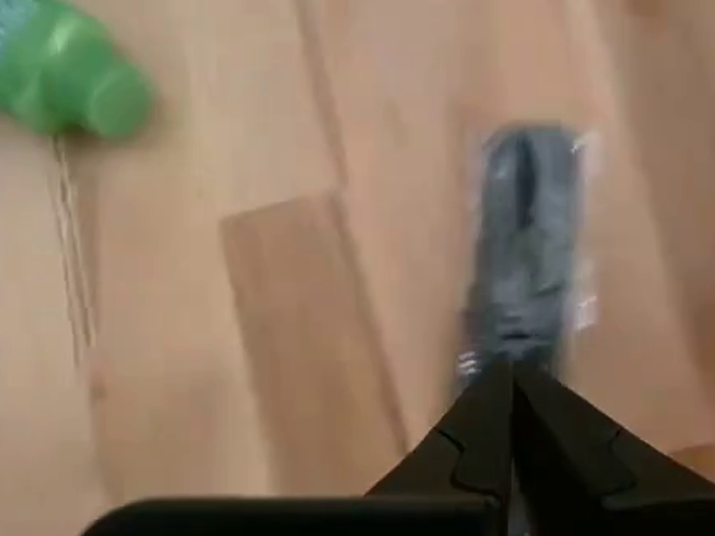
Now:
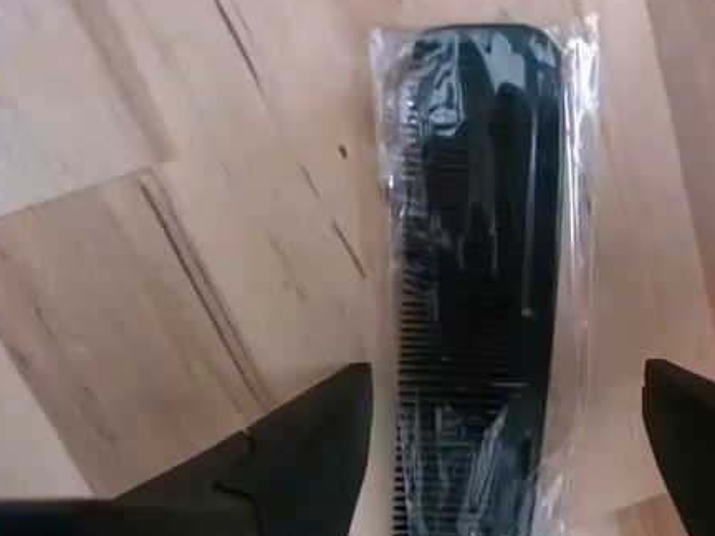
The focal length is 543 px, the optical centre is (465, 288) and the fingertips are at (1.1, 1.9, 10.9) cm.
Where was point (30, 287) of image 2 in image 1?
[259, 269]
